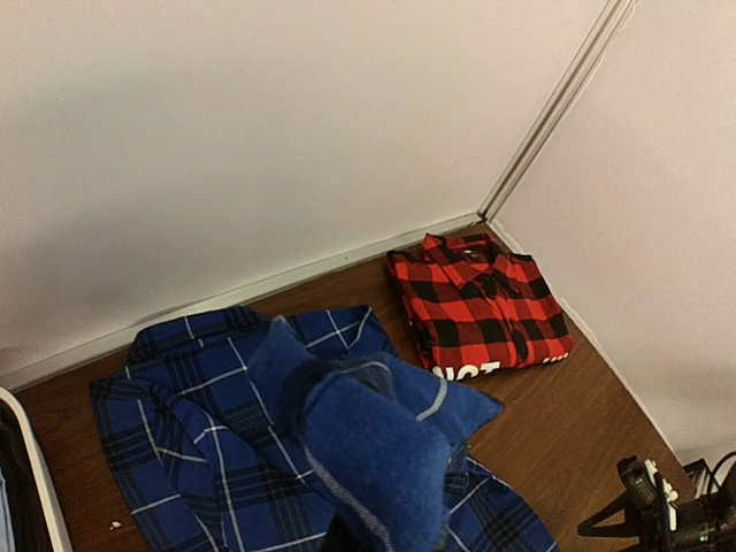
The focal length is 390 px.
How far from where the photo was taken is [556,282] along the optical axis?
28.27 inches

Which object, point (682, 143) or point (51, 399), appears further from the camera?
point (682, 143)

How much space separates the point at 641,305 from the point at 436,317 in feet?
1.33

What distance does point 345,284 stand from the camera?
0.53 metres

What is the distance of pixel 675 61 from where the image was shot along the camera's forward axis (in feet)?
1.33

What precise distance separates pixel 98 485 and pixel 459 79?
1.992 ft

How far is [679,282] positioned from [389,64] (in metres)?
0.56

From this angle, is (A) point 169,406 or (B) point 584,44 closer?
(A) point 169,406

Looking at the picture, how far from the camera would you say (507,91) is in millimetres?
506

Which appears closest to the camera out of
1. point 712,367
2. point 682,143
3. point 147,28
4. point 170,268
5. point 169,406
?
point 147,28

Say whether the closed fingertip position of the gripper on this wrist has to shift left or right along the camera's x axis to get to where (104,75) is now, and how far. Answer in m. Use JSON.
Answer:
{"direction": "left", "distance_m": 0.191}

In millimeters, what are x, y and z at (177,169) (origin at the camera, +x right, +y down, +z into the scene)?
(-176, -104, 300)

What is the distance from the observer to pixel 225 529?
0.29 meters

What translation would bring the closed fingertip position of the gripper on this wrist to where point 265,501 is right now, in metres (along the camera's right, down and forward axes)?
(-0.107, 0.149, 0.224)

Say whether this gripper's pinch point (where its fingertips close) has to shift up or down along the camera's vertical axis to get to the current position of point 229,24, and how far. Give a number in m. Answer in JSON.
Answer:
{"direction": "up", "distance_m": 0.247}

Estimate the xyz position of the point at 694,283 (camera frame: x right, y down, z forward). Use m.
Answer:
(0.523, -0.007, 0.494)

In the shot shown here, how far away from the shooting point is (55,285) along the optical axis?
287mm

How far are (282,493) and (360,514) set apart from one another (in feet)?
1.02

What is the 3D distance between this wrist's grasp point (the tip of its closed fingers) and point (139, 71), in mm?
294

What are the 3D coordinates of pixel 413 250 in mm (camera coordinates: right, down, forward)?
(57, -60, 612)

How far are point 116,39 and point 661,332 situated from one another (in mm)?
816

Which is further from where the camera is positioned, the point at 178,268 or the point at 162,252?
the point at 178,268

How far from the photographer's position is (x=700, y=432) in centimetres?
52.2

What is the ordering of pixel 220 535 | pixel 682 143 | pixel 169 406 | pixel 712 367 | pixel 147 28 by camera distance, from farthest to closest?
pixel 712 367 > pixel 682 143 > pixel 169 406 > pixel 220 535 > pixel 147 28

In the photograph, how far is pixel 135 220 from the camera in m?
0.31

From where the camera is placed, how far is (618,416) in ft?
1.78

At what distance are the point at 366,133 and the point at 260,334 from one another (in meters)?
0.26
